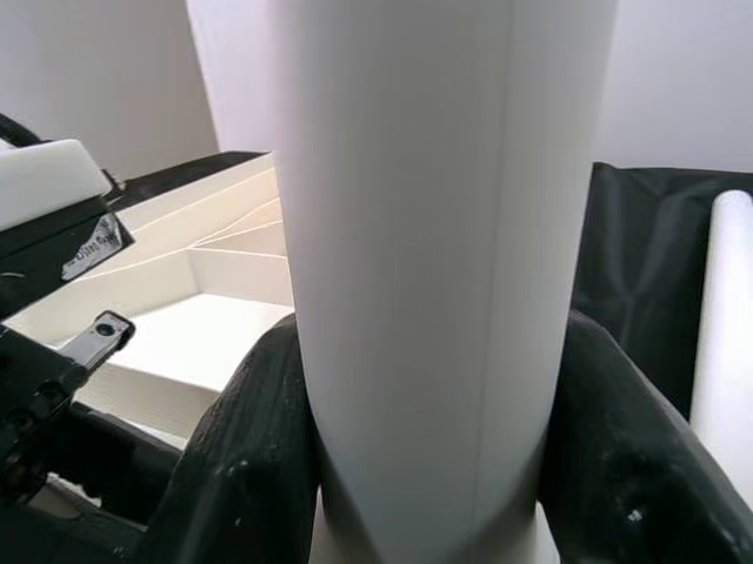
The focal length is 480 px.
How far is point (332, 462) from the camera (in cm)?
6.6
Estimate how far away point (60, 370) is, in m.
0.12
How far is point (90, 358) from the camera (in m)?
0.13
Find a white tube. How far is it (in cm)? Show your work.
Pixel: (438, 118)
Edges: (293, 282), (571, 282)
Size in the image = 571 - 293 = 278 px
Actual size ≈ 3.5 cm
Distance = focal length × actual size / size in the image = 480 × 3.5 / 278 = 6.0 cm
